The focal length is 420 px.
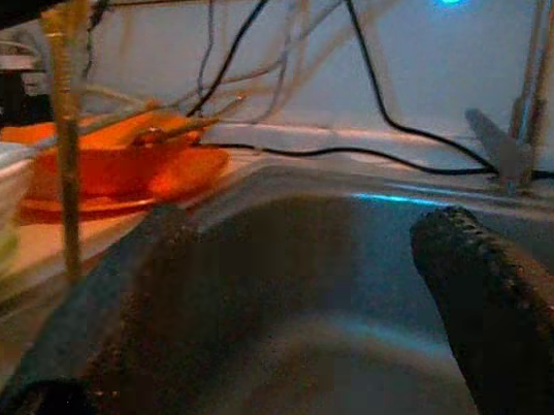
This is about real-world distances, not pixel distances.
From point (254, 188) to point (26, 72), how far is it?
1.482 ft

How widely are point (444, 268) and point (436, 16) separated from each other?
388mm

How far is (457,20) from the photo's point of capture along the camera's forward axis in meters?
0.389

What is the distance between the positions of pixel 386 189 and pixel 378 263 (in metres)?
0.072

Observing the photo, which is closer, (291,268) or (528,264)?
(528,264)

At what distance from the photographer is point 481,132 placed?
0.352 meters

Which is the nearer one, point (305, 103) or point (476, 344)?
point (476, 344)

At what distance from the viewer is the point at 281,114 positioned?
52.0cm

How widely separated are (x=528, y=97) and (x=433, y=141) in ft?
0.330

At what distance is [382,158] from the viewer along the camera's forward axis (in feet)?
1.508

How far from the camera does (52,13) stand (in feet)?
0.407

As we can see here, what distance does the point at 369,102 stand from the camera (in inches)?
18.11

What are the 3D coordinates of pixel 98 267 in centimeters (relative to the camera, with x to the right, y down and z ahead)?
(-3.1, 1.0, 7.2)

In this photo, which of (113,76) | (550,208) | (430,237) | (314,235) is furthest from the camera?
(113,76)

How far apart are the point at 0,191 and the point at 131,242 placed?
0.199 m

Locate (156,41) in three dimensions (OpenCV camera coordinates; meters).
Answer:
(-0.167, -0.229, 0.562)

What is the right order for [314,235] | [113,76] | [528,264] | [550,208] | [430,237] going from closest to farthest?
1. [528,264]
2. [430,237]
3. [550,208]
4. [314,235]
5. [113,76]

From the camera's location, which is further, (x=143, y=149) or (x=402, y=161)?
(x=402, y=161)

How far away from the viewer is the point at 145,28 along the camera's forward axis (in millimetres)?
564

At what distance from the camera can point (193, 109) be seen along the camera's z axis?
0.522m

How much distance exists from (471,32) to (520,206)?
0.570 feet

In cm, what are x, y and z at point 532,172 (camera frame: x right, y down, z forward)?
(24.4, -3.3, 38.6)

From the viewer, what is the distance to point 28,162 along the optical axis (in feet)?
0.808
